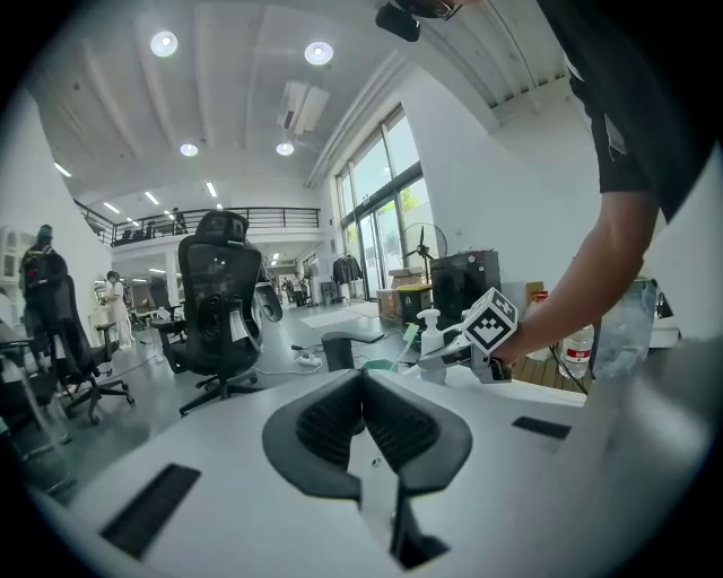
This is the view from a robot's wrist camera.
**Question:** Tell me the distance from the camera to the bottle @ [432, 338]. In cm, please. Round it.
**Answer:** Approximately 36 centimetres.

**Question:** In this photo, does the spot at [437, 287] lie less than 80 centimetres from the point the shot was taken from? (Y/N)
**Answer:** N

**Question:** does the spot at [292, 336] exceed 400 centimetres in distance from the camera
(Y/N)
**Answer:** N

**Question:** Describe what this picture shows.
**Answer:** A fisheye view over a gripper's black jaws shows a bright, high-ceilinged workspace with black office chairs, tall windows, and a person's arm reaching toward a white pump bottle on the right.

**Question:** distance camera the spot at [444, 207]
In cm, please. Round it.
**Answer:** It's roughly 257 centimetres from the lens.

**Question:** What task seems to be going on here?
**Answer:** A person seems to be using a hand-held gripper with a patterned cube on it to handle a white pump bottle.

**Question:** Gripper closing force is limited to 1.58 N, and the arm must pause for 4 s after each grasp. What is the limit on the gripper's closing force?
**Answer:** The gripper's closing force is limited to 1.58 N.

